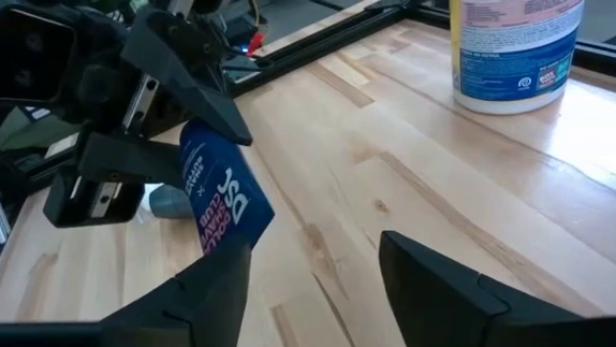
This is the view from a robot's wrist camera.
<question>The blue packet is the target. How far do I shift sideways and vertically to align (cm)?</question>
<answer>left by 3.1 cm, up by 0.6 cm</answer>
<question>Estimate how much forward motion is left before the fingertips draw even with the blue packet. Use cm.</question>
<answer>1.9 cm</answer>
